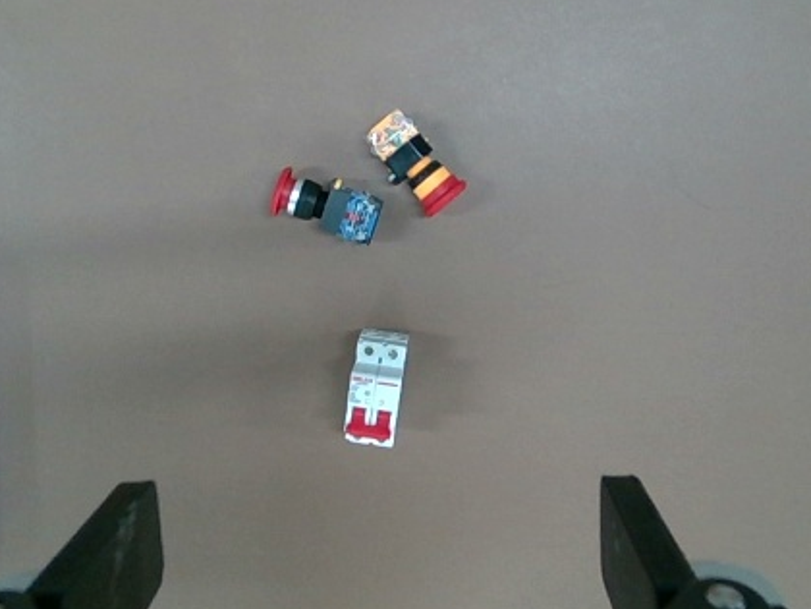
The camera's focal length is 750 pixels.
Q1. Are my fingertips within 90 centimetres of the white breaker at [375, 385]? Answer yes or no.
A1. Yes.

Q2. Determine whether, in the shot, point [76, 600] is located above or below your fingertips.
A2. Below.

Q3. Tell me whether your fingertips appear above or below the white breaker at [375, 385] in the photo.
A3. Below.

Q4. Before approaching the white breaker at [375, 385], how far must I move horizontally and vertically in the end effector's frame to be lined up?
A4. 2.3 centimetres left, then 9.6 centimetres down.

